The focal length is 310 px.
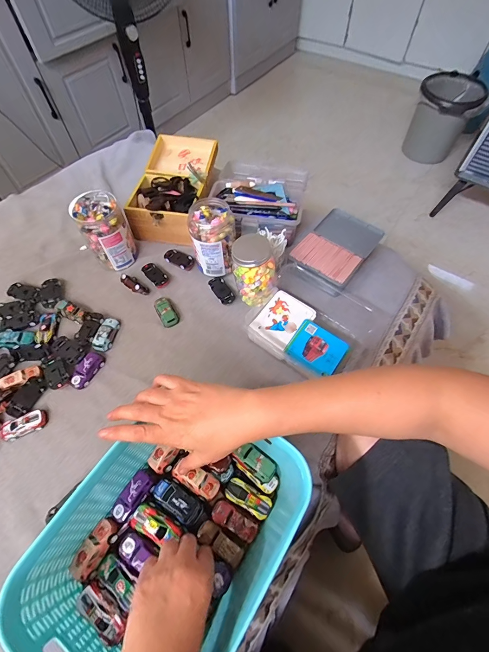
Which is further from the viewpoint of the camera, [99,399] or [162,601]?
[99,399]

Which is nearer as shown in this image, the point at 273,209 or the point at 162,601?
the point at 162,601

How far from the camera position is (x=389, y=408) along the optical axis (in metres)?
0.299

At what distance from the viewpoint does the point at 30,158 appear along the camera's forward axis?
1.159 meters

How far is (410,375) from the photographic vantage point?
0.298 metres

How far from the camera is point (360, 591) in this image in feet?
2.353

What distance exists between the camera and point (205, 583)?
284 mm

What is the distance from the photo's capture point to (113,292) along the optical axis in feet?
1.993

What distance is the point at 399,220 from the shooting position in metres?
1.389

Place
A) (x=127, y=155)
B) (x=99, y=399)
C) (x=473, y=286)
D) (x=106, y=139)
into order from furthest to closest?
1. (x=106, y=139)
2. (x=473, y=286)
3. (x=127, y=155)
4. (x=99, y=399)

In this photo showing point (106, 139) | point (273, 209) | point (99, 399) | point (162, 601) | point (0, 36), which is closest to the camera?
point (162, 601)

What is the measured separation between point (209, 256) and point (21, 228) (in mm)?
463

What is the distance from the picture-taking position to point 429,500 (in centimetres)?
39.4

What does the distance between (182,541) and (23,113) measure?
4.713ft

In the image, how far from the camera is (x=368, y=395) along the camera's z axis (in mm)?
301

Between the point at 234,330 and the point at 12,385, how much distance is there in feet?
1.212

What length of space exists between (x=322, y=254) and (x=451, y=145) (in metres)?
1.537

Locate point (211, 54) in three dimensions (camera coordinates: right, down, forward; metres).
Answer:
(-0.169, -1.403, 1.600)

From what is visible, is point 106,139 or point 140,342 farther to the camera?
point 106,139

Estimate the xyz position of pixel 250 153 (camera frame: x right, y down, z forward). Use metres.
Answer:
(0.038, -1.033, 1.861)

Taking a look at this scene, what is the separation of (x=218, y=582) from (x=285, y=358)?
0.935 feet

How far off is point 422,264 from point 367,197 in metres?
0.389

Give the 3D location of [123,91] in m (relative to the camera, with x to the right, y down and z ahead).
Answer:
(-0.526, -1.020, 1.350)
